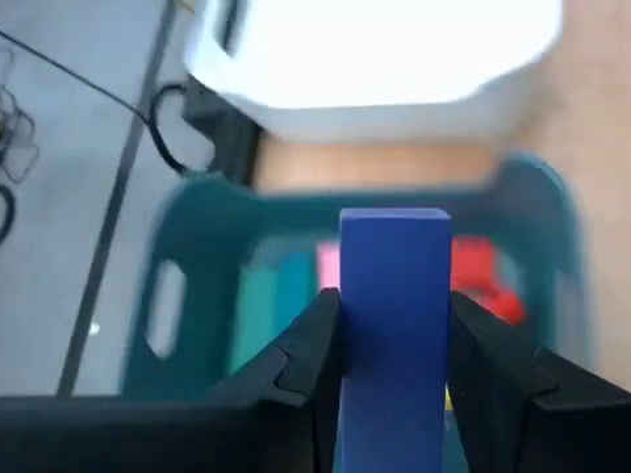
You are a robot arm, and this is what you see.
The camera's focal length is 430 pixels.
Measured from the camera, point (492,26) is 0.26 m away.
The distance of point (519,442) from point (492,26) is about 0.28 m.
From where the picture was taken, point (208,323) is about 0.25 m away.
